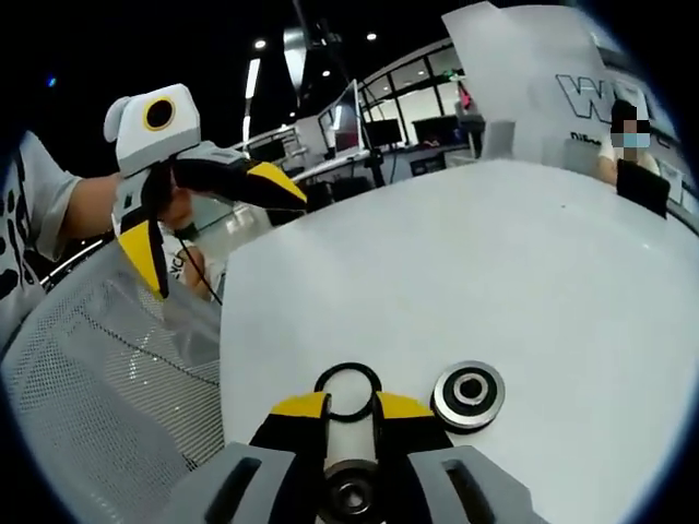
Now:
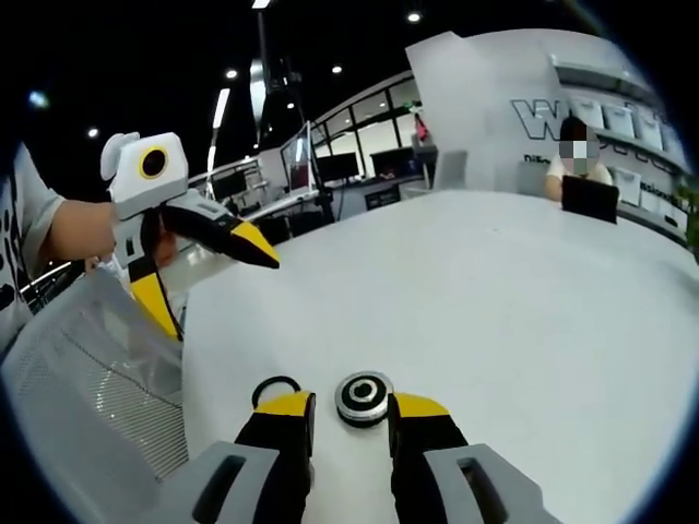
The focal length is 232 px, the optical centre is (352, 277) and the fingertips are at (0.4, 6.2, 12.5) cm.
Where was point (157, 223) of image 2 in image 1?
[168, 179]
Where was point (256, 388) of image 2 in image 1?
[322, 373]
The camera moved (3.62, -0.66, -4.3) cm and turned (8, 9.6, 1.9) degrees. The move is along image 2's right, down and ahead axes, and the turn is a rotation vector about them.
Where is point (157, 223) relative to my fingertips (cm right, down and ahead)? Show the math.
In image 1: (168, 179)
Lens distortion: too large to triangulate
Depth ~ 16.1 cm
Right of the camera ~ -18.8 cm
Down from the camera ~ -5.3 cm
From the fingertips = (right, down, depth) - fingertips = (-18.8, -5.3, 16.1) - (0.4, 6.2, 12.5) = (-19.2, -11.5, 3.6) cm
Between the fingers? no
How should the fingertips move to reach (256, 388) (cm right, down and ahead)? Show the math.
In image 1: (322, 373)
Lens distortion: too large to triangulate
Depth ~ 18.4 cm
Right of the camera ~ -8.9 cm
Down from the camera ~ 10.2 cm
From the fingertips = (right, down, depth) - fingertips = (-8.9, 10.2, 18.4) - (0.4, 6.2, 12.5) = (-9.3, 4.0, 5.9) cm
Between the fingers? no
